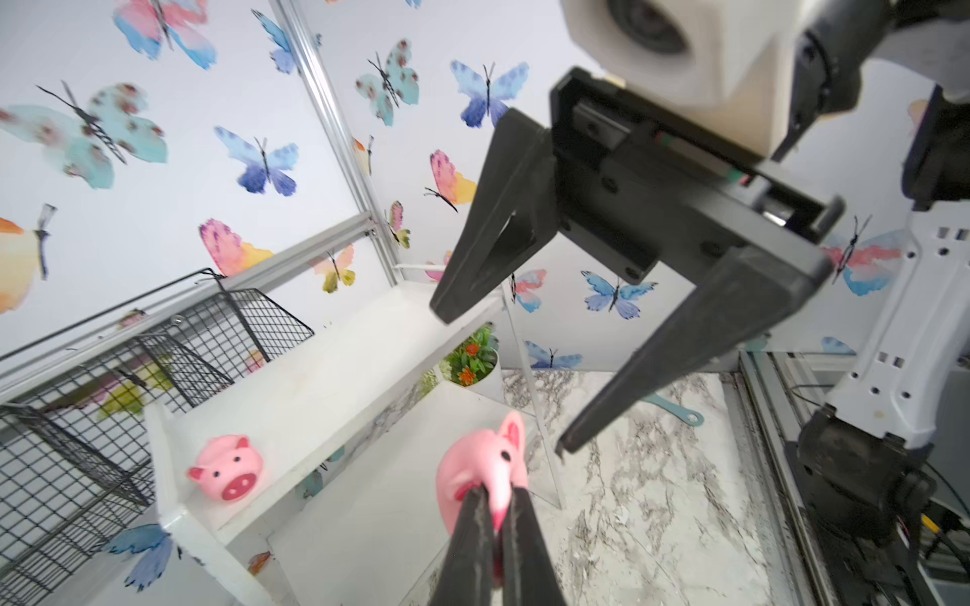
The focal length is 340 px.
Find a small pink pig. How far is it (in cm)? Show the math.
Pixel: (227, 468)
Endpoints: (203, 449), (254, 485)
Size in pixels = √((254 − 203)² + (485 − 449)²) = 62 px
Real size ≈ 3.8 cm
Distance = focal length × real size / size in pixels = 340 × 3.8 / 62 = 20.8 cm
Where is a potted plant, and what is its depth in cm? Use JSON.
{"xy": [470, 364], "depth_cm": 62.2}
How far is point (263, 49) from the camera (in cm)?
59.3
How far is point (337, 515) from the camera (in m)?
0.39
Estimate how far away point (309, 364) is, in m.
0.33
